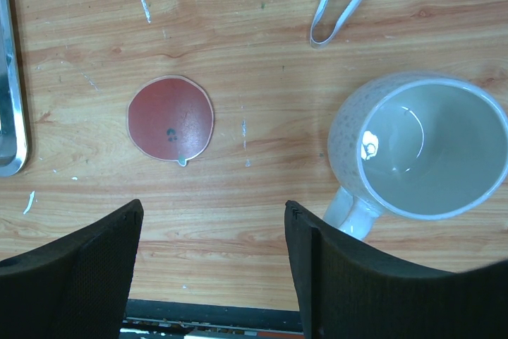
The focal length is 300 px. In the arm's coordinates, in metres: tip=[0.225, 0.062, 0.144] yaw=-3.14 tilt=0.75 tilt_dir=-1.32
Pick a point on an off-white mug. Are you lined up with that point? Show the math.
Off-white mug: pixel (421, 140)
Going straight down, the gripper lands at: (252, 169)
Offset right in the image ≈ 0.135 m
Offset up in the image ≈ 0.029 m
Image right, in the arm's axes = (cos(yaw), sin(yaw)) = (cos(-3.14), sin(-3.14)) = (-1.000, -0.002)
Image up, in the arm's axes = (-sin(yaw), cos(yaw)) = (0.002, -1.000)
Move = offset right × image right + offset up × image up = 0.135 × (-1.000, -0.002) + 0.029 × (0.002, -1.000) = (-0.135, -0.029) m
Goal = tip + move = (0.225, 0.062) + (-0.135, -0.029) = (0.090, 0.033) m
Length of the move = √((-0.135)² + (-0.029)²) = 0.138 m
Lined up (within 0.02 m)? 0.138 ≥ 0.02, so no
